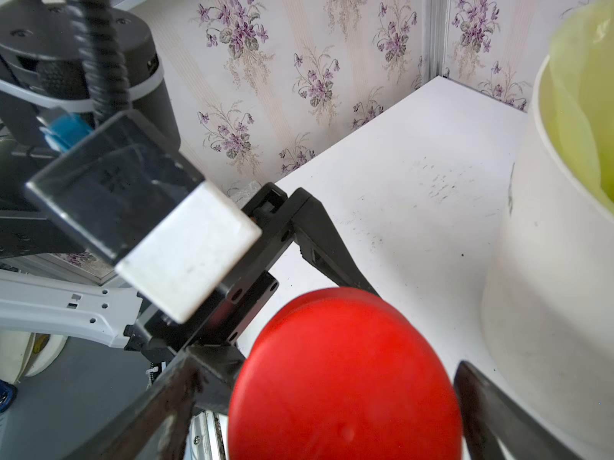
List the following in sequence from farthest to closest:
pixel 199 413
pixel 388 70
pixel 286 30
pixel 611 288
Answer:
pixel 388 70 → pixel 286 30 → pixel 199 413 → pixel 611 288

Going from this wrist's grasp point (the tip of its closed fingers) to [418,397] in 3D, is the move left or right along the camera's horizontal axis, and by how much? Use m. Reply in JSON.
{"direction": "right", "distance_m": 0.023}

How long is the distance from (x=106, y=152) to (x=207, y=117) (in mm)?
563

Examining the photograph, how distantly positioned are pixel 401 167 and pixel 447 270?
9.34 inches

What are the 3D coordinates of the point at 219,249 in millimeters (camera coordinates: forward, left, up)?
(67, 22, -5)

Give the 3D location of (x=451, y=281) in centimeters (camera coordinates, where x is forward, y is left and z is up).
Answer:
(38.5, -22.3, -7.4)

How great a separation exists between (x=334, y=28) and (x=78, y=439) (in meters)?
0.859

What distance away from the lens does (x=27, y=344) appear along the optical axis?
1.863 ft

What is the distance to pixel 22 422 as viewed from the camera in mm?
520

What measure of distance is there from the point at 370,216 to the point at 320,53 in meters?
0.357

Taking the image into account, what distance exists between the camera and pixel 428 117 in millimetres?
596

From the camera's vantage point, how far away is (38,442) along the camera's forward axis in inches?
19.06

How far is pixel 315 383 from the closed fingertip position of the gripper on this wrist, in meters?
0.030

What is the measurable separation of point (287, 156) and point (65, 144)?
0.636 m

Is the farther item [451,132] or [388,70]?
[388,70]

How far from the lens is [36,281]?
303mm

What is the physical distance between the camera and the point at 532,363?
0.706ft

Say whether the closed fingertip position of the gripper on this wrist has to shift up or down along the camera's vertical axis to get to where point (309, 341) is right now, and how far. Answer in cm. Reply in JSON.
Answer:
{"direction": "up", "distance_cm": 2.2}

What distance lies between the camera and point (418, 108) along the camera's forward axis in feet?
2.043

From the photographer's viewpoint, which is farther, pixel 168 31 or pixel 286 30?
pixel 286 30

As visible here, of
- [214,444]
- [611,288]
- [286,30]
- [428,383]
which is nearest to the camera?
[428,383]

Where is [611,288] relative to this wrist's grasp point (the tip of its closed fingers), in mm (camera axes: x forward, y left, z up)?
(9, -126, 26)

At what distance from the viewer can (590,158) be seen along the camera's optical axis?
0.107 meters

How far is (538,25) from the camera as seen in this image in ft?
1.452

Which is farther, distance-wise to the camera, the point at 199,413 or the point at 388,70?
the point at 388,70

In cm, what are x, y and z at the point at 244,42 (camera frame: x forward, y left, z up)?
(50.3, 11.9, 33.6)

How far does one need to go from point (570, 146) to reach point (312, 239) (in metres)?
0.132
